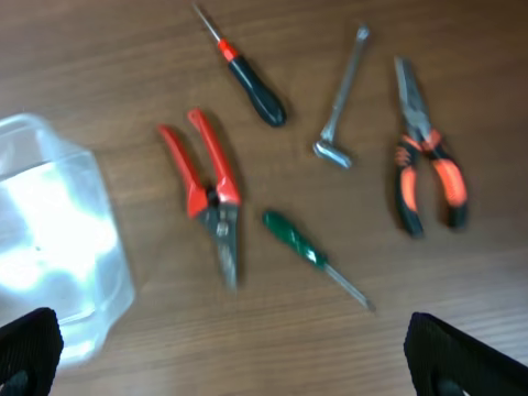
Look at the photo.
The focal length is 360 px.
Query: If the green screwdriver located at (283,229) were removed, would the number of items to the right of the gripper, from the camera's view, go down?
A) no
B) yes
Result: B) yes
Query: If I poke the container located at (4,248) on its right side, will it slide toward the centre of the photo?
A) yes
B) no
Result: B) no
